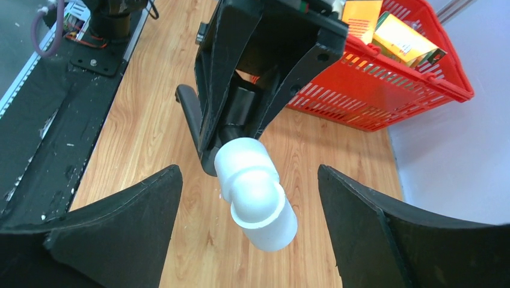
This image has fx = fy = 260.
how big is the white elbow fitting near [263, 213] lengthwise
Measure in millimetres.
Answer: close to 72 millimetres
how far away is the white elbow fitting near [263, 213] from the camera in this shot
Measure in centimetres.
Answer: About 13.7 centimetres from the camera.
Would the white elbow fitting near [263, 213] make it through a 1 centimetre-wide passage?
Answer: no
